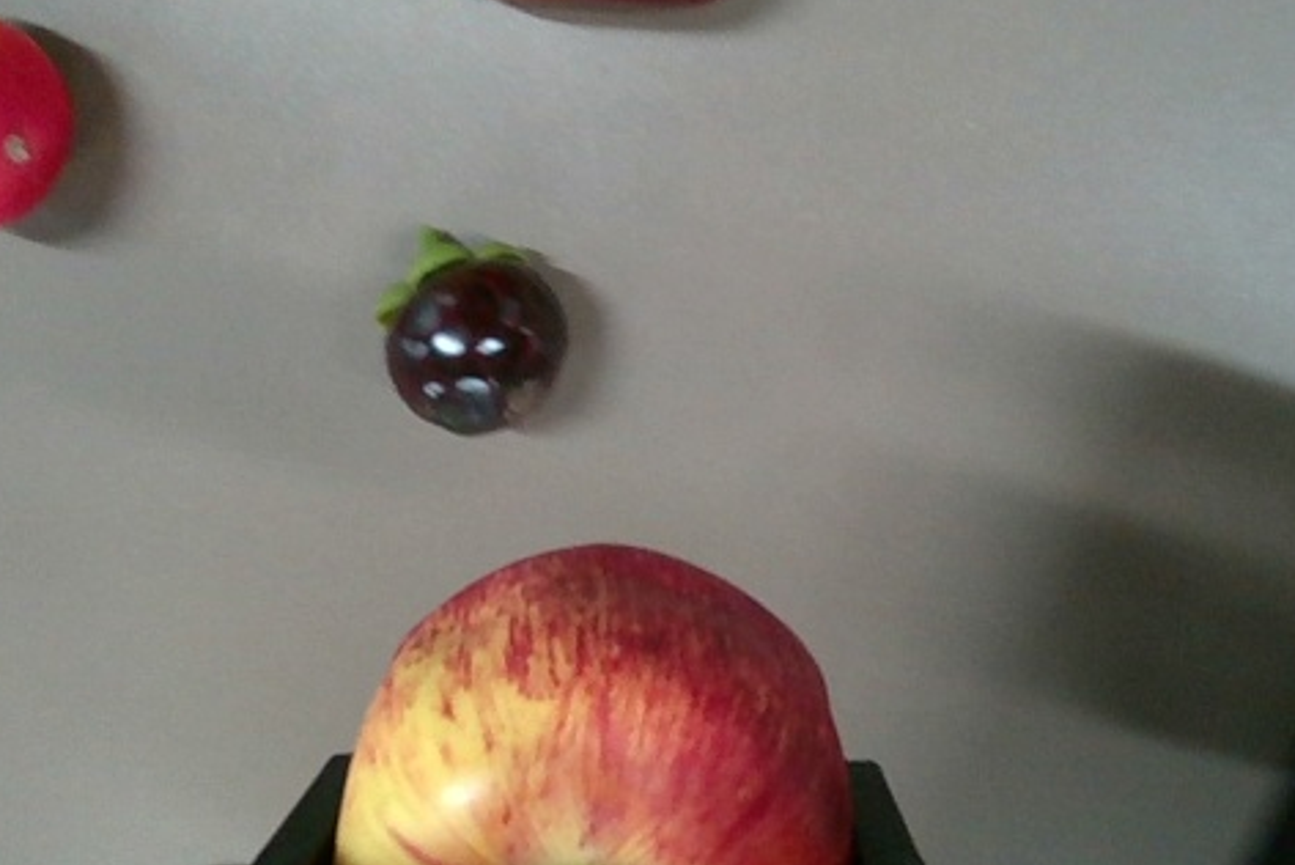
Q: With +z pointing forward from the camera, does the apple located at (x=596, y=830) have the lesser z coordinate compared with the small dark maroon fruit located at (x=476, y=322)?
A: Yes
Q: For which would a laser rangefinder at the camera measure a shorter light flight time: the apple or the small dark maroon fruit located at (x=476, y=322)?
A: The apple
